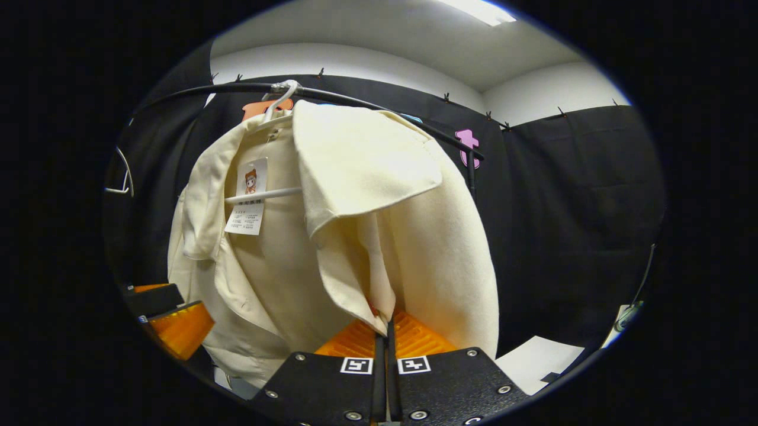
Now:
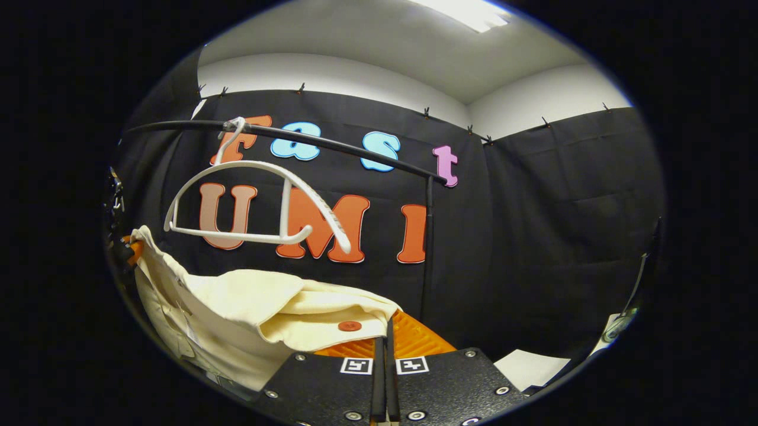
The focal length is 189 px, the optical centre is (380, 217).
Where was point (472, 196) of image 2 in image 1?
[493, 179]
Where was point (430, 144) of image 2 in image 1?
[453, 127]
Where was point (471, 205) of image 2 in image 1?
[493, 188]
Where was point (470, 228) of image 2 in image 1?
[492, 211]
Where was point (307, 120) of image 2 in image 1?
[330, 103]
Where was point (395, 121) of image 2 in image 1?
[417, 104]
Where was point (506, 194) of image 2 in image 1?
[526, 179]
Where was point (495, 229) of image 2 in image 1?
[516, 213]
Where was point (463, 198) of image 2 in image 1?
[485, 181]
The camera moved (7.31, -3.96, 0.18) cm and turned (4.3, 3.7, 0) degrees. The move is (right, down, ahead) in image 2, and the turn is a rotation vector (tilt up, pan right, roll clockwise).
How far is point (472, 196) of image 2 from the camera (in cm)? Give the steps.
Match in image 1: (493, 179)
Lens distortion: too large to triangulate
Depth by eye: about 108.3 cm
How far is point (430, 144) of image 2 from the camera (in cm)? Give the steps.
Match in image 1: (453, 127)
Lens distortion: too large to triangulate
Depth by eye: about 106.3 cm
